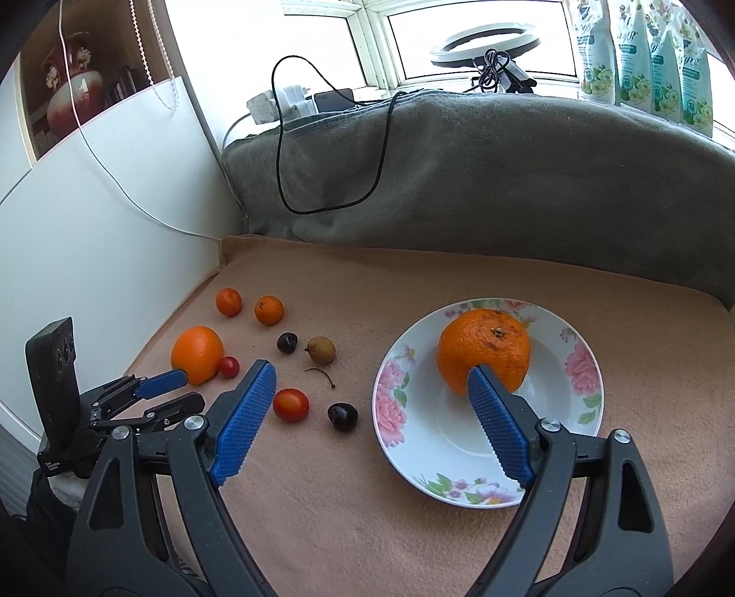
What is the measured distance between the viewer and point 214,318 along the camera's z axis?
388 millimetres

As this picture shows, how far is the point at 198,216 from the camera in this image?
0.435 meters

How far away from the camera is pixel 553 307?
237mm

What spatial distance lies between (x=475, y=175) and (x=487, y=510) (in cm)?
27.6

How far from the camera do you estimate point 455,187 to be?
0.253 metres

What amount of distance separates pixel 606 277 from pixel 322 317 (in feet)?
1.093

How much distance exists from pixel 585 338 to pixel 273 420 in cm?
30.6

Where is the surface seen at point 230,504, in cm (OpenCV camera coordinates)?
(-12.3, 18.9, 17.4)

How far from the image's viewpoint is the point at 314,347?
268mm

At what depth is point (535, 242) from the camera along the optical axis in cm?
25.8

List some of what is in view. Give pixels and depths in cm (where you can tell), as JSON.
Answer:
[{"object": "ring light", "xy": [486, 41]}, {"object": "white wall", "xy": [92, 220]}, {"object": "floral plate", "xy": [413, 436], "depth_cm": 18.5}]

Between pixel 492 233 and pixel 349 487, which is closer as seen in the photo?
pixel 349 487

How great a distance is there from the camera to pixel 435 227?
11.56 inches

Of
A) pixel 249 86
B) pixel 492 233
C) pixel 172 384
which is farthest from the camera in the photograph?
pixel 249 86

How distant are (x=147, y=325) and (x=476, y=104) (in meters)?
0.561

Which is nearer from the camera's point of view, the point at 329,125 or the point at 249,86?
the point at 329,125

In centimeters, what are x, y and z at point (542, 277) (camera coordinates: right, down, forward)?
(18.5, -1.4, 26.3)

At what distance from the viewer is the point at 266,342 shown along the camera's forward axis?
324 mm
